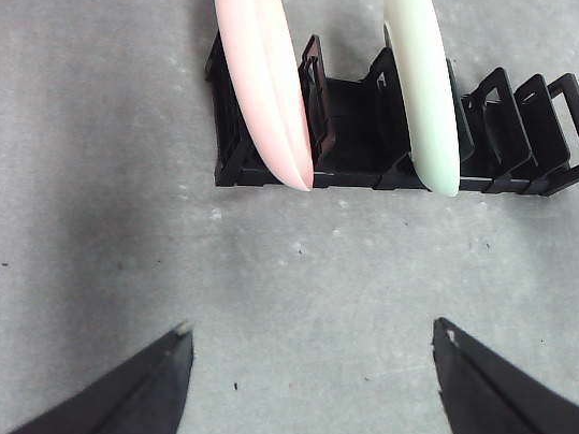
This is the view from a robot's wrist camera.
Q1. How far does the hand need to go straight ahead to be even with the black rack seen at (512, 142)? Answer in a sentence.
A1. To be level with the black rack seen at (512, 142), the gripper must still advance 39.1 centimetres.

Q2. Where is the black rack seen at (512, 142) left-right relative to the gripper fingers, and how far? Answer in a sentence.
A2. Measured sideways from the fingers, the position of the black rack seen at (512, 142) is 20.1 centimetres right.

